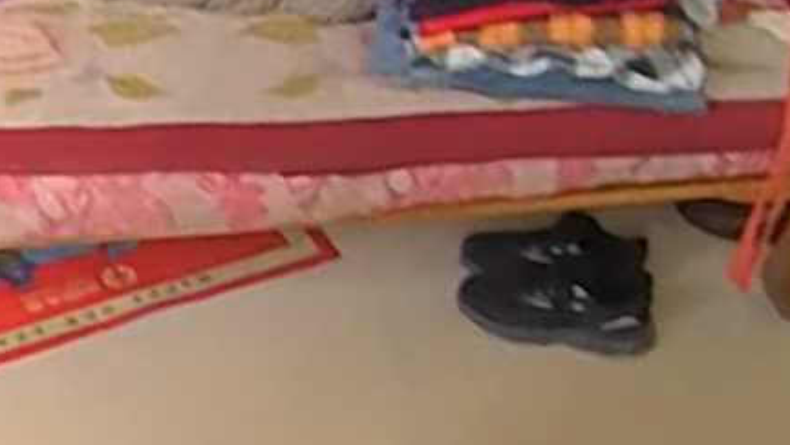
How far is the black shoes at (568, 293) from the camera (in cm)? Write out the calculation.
Edge pixels: (458, 285), (653, 285)
Physical size ≈ 29.1 cm
Size in pixels = 653 - 458 = 195 px
Focal length ≈ 1170 px
Distance = focal length × physical size / size in pixels = 1170 × 29.1 / 195 = 174.6 cm
